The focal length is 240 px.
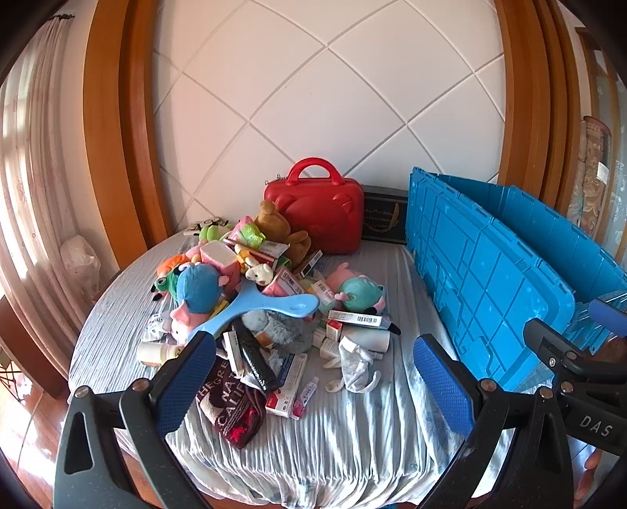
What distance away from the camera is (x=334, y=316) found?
0.130 meters

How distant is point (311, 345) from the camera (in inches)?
4.84

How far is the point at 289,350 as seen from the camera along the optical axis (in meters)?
0.118

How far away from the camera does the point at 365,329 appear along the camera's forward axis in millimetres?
124

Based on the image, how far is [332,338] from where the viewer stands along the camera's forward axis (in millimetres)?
125
